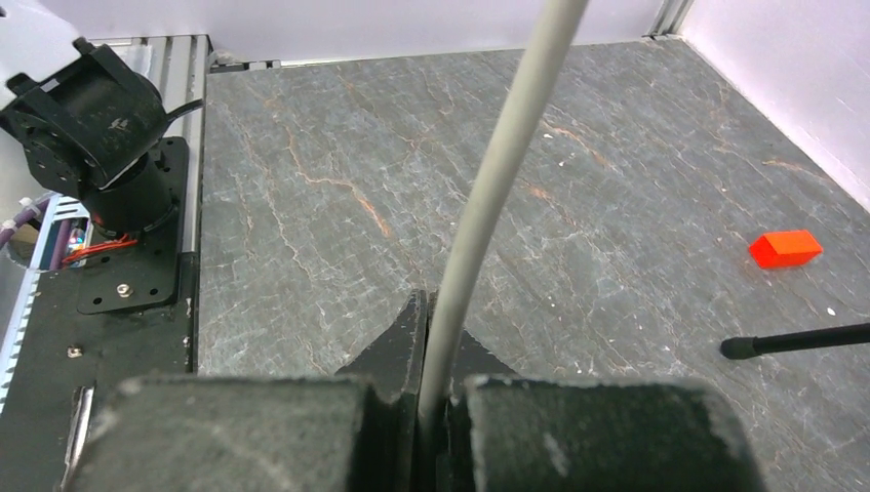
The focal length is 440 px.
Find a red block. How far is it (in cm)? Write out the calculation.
Pixel: (787, 248)
Edge pixels: (784, 232), (787, 266)
Apparent size = √((787 - 784)² + (266 - 232)²) = 34 px
True size ≈ 3.5 cm
Depth = focal length × true size / apparent size = 440 × 3.5 / 34 = 45.3 cm
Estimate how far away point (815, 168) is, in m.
0.533
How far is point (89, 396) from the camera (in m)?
0.307
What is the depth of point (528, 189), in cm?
47.1
